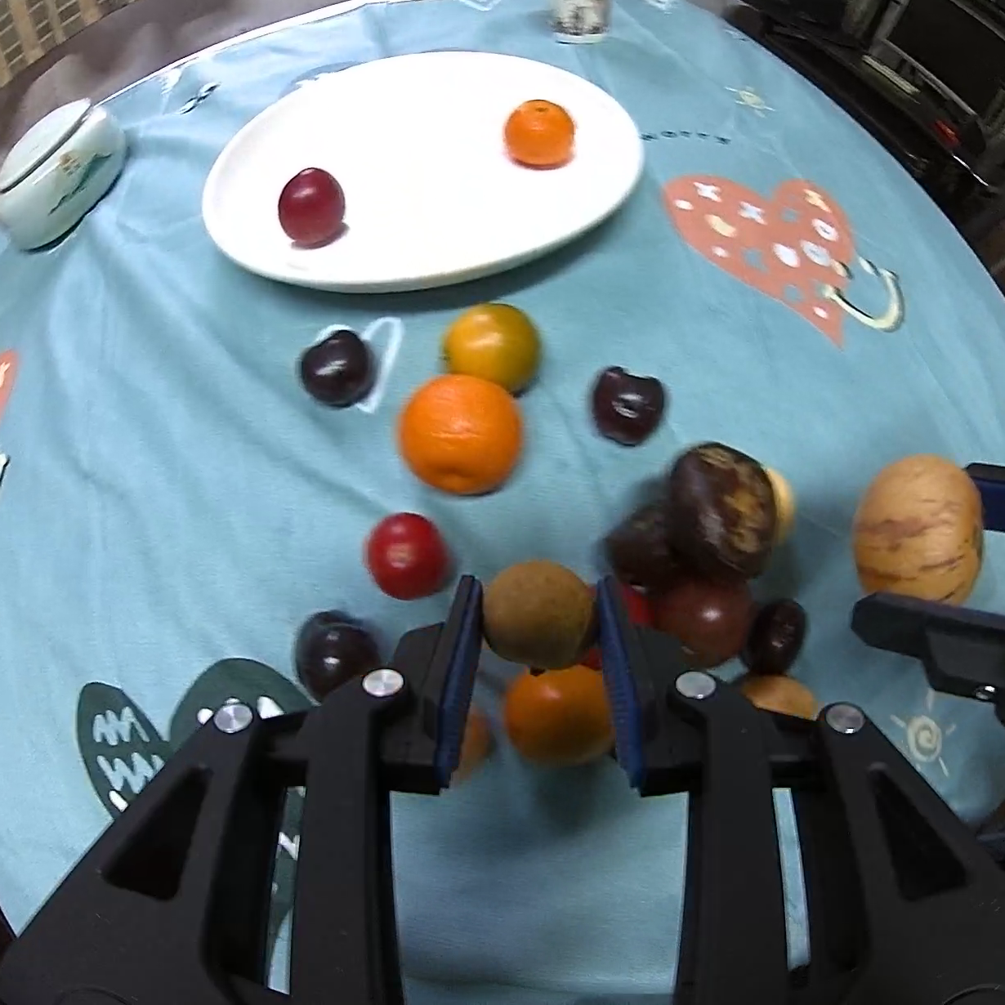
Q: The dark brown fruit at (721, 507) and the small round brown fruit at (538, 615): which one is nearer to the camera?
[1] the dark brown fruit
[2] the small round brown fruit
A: 2
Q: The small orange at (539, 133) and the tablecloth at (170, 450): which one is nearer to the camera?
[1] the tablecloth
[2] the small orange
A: 1
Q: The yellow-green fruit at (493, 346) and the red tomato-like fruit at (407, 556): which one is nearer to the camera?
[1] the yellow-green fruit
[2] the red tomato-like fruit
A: 2
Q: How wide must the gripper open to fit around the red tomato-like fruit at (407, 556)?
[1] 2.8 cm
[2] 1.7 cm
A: 1
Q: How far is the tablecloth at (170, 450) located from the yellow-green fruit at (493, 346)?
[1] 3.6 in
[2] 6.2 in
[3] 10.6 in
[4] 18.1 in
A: 2
